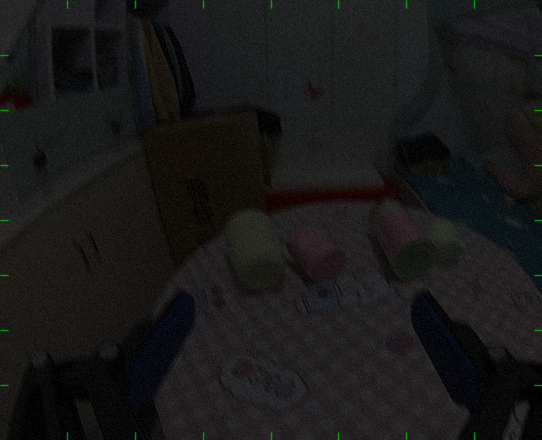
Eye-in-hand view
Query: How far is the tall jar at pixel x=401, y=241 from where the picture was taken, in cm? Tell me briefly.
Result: Around 34.2 cm.
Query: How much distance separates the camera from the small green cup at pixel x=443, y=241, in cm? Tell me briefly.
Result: 35.2 cm.
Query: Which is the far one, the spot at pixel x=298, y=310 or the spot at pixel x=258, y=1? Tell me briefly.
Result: My answer is the spot at pixel x=258, y=1.
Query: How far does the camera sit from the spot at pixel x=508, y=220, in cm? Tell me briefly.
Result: 92.0 cm or so.
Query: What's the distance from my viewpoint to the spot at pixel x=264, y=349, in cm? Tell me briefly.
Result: About 29.0 cm from the camera.
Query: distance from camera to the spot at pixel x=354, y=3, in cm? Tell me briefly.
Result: Roughly 125.9 cm from the viewpoint.
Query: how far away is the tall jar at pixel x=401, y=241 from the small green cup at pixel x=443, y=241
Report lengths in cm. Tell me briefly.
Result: Around 7.8 cm.
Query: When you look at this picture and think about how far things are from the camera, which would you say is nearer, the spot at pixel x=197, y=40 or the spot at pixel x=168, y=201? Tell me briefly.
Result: The spot at pixel x=168, y=201 is closest.
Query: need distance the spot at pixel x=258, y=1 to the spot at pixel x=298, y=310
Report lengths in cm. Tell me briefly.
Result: Roughly 173.2 cm.
